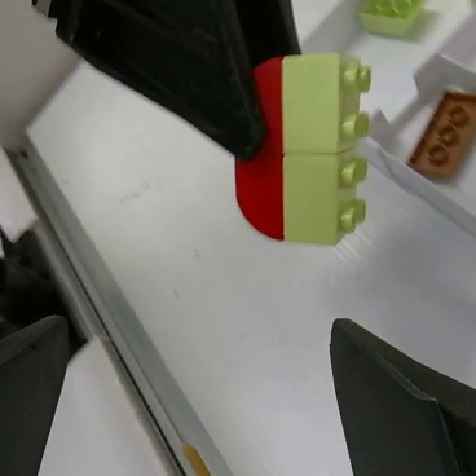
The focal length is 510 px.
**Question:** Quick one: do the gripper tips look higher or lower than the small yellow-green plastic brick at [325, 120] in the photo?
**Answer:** lower

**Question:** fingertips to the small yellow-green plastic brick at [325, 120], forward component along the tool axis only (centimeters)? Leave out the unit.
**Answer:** 6.1

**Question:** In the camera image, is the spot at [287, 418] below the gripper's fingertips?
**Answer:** yes

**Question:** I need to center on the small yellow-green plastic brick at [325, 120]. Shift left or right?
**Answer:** right

